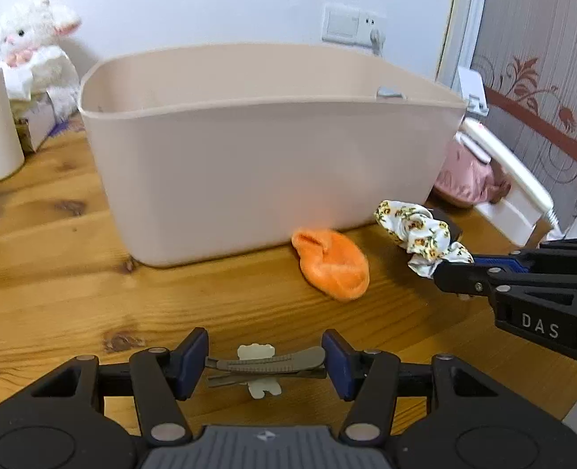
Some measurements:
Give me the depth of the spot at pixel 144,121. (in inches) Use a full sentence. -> The spot at pixel 144,121 has a depth from the camera of 5.4 in.
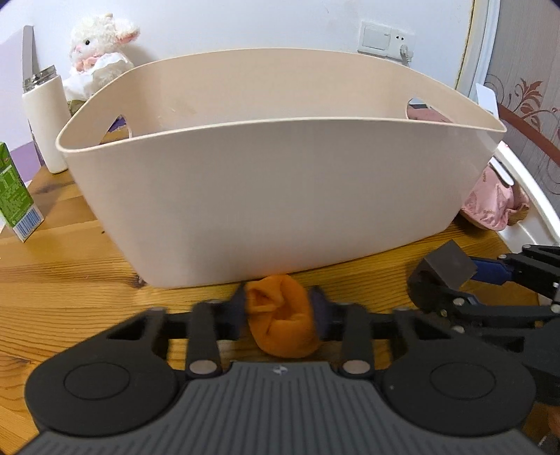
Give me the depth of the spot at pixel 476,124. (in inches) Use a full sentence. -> The spot at pixel 476,124 has a depth from the camera of 6.5 in.
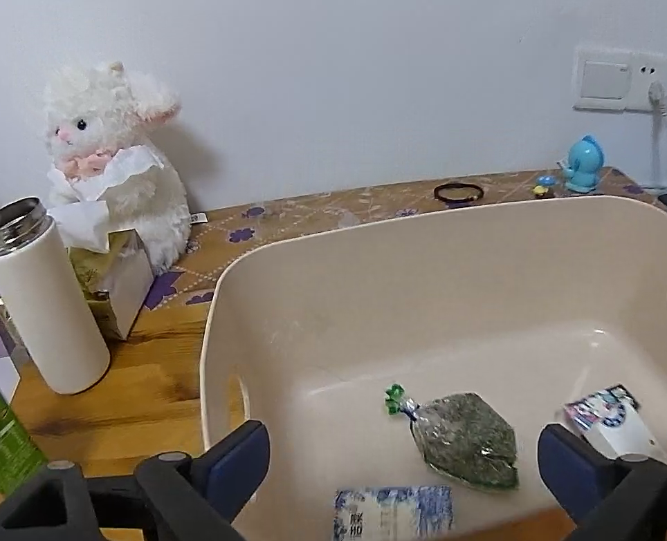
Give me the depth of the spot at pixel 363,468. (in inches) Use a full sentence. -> The spot at pixel 363,468 has a depth from the camera of 11.8 in.
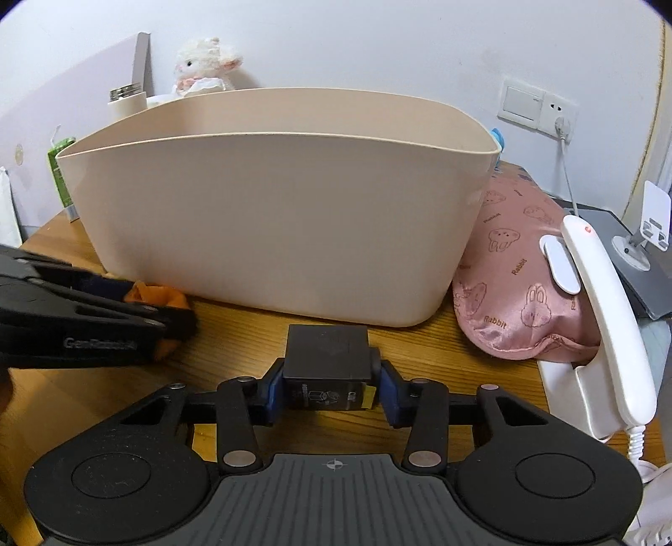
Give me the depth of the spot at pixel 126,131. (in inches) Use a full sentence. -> The spot at pixel 126,131 has a depth from the camera of 8.5 in.
